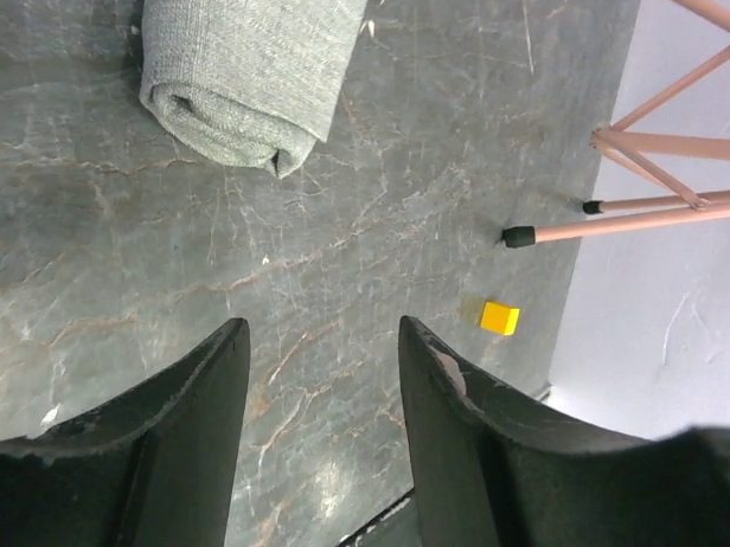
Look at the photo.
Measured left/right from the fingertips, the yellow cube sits 16.2 centimeters right.
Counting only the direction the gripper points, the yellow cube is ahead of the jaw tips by 18.0 centimeters.
